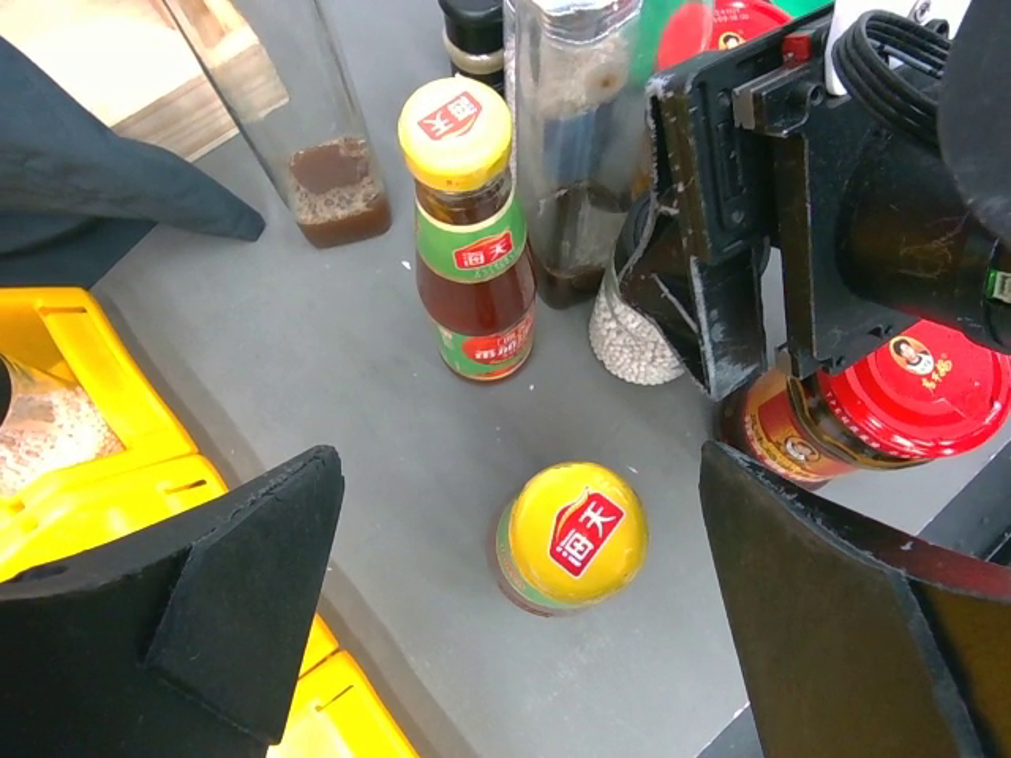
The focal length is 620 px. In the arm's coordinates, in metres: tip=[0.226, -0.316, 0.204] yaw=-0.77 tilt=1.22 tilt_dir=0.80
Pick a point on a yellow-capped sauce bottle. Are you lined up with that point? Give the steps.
Yellow-capped sauce bottle: pixel (572, 534)
Going straight down, the gripper lands at: (516, 536)
Error right in the picture: about 0.013 m
Error up in the picture: about -0.018 m
Picture right, in the arm's axes = (cos(yaw), sin(yaw)) = (cos(-0.77), sin(-0.77)) = (0.718, -0.696)
Picture up, in the arm's axes = (-sin(yaw), cos(yaw)) = (0.696, 0.718)
Move = error right * picture right + error up * picture up = 0.013 * (0.718, -0.696) + (-0.018) * (0.696, 0.718) = (-0.003, -0.022) m
New position = tip + move = (0.226, -0.316) + (-0.003, -0.022) = (0.223, -0.338) m
Distance to move = sqrt((-0.003)^2 + (-0.022)^2) = 0.022 m
Lined up (within 0.02 m)? 0.022 >= 0.02, so no
